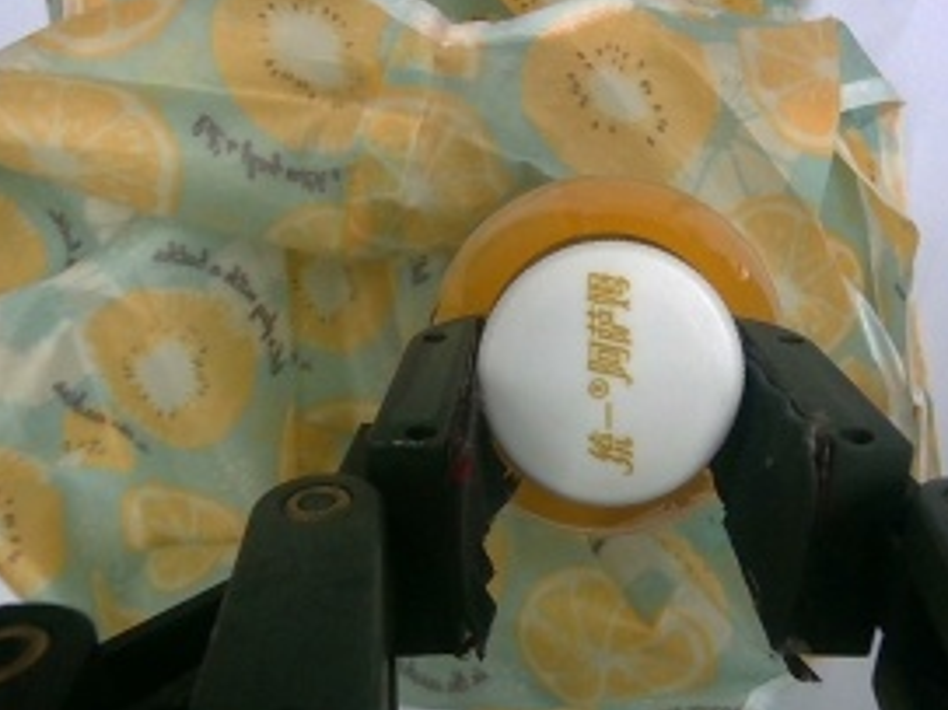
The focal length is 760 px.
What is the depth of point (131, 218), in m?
0.193
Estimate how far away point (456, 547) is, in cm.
7.7
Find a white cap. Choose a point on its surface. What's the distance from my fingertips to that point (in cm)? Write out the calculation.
Where the fingertips would meet: pixel (604, 400), depth ≈ 11.2 cm
White cap: pixel (610, 351), depth ≈ 9.0 cm
Ahead = object depth - fingertip depth = 9.0 - 11.2 = -2.2 cm
Right of the fingertips ≈ -0.1 cm
Down from the fingertips ≈ -0.7 cm
Distance = sqrt(ahead^2 + right^2 + down^2) = sqrt((-2.2)^2 + (-0.1)^2 + (-0.7)^2) = 2.3 cm
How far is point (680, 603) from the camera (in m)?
0.177
